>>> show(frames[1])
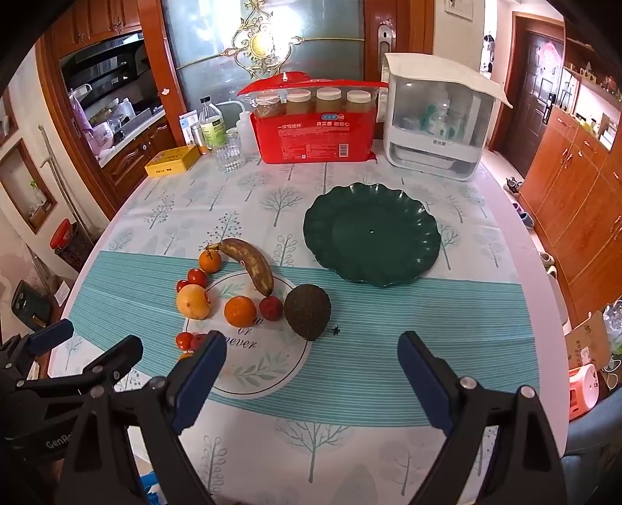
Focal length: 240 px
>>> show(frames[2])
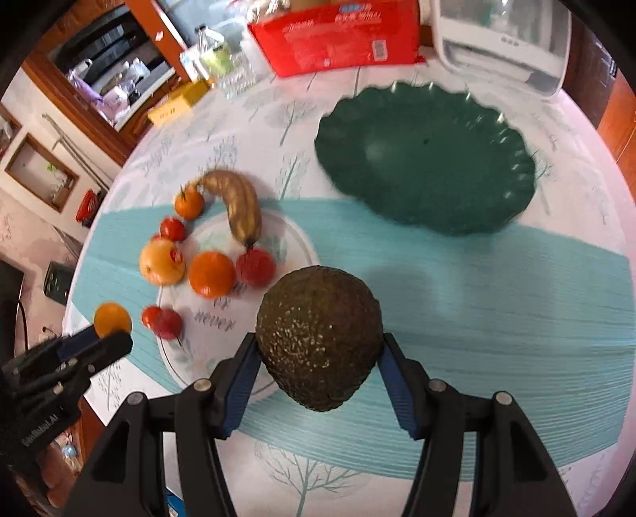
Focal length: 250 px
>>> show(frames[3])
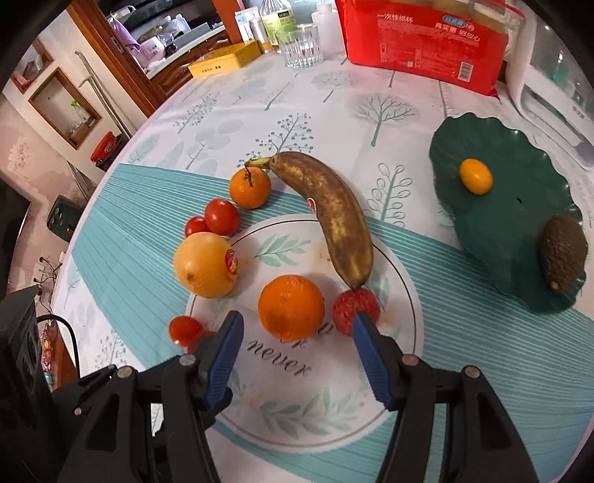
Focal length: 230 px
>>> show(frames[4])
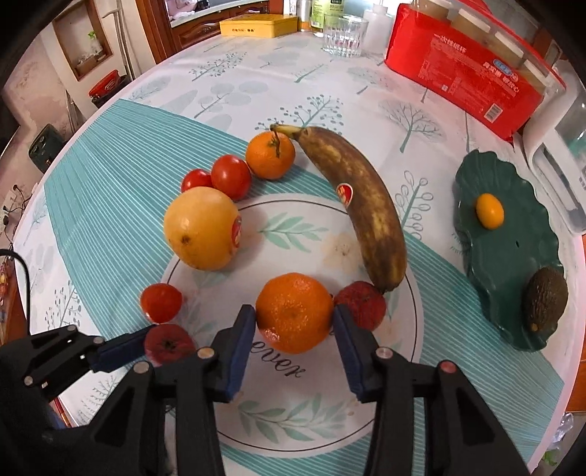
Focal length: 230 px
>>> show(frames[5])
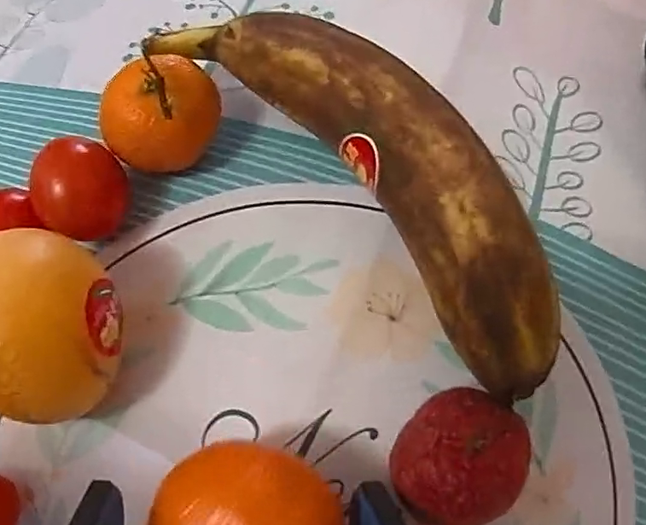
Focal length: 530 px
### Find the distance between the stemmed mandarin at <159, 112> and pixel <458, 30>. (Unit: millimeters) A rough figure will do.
123 mm

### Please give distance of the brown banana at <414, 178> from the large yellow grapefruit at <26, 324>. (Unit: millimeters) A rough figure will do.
98 mm

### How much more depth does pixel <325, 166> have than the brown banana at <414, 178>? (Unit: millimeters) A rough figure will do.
45 mm

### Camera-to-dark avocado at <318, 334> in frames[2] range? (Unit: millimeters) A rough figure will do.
90 mm

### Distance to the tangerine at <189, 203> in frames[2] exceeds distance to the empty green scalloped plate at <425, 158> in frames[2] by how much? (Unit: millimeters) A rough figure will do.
41 mm

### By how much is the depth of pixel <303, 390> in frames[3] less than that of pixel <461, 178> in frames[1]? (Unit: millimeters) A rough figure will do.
355 mm

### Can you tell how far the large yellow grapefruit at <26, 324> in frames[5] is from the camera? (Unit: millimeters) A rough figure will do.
106 mm

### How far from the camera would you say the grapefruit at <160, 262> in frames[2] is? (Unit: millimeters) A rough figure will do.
212 mm

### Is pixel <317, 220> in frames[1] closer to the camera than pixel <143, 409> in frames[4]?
No

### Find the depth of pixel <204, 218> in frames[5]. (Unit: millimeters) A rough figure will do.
164 mm

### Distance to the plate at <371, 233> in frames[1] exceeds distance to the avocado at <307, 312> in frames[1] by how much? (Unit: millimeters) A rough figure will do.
121 mm

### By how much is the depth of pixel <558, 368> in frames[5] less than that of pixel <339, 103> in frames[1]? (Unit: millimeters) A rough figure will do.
297 mm

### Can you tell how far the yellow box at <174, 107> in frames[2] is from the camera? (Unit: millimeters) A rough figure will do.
449 mm

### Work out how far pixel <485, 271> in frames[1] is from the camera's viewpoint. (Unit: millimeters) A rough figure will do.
353 mm

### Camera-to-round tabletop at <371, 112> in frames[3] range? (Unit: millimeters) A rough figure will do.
237 mm

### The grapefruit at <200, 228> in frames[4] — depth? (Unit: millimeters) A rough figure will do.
117 mm

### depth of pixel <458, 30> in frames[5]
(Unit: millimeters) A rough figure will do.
193 mm

